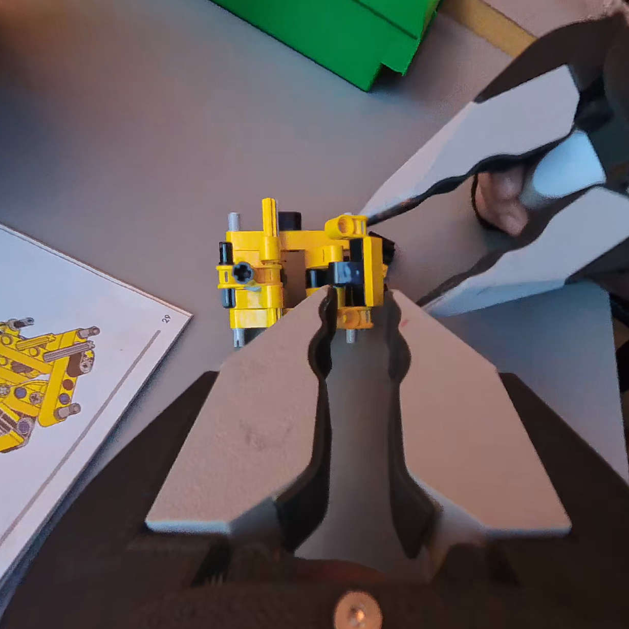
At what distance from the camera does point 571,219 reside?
152 mm

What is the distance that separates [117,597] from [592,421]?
0.25m

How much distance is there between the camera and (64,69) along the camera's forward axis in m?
0.23

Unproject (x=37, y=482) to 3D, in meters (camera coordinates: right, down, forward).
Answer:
(-0.085, 0.053, 0.138)

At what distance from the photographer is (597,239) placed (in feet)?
0.50

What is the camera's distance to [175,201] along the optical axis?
0.694 feet

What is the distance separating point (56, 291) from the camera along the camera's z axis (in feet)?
0.56

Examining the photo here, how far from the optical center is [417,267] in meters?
0.24

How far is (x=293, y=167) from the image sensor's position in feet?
0.81

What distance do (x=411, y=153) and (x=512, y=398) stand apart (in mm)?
246

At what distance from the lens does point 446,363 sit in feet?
0.31

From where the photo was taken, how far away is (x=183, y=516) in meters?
0.07

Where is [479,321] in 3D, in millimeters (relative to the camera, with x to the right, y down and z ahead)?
(98, 4, 230)

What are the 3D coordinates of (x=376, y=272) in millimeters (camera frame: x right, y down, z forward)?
(24, -15, 147)

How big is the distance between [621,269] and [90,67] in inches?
10.89
